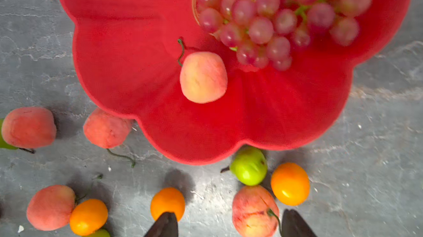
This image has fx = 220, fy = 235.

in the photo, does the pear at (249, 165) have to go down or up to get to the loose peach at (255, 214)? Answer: down
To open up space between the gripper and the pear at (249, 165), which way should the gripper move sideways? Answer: left
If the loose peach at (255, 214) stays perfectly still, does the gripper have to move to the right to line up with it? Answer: yes
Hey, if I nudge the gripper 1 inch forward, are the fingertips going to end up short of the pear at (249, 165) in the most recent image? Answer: yes
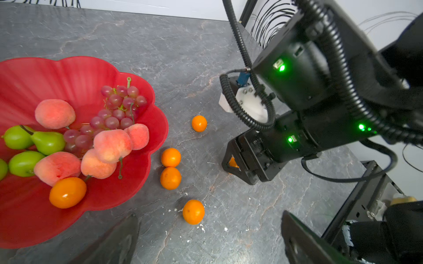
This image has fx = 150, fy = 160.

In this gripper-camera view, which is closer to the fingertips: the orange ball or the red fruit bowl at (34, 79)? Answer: the orange ball
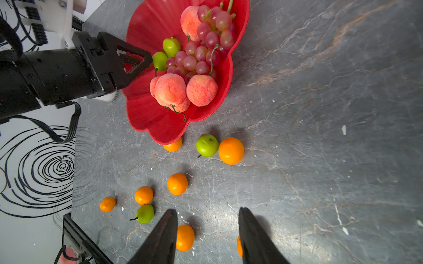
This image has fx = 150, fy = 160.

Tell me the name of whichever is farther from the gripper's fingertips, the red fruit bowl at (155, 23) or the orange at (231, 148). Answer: the red fruit bowl
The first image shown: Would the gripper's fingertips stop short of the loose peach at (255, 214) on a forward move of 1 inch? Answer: yes
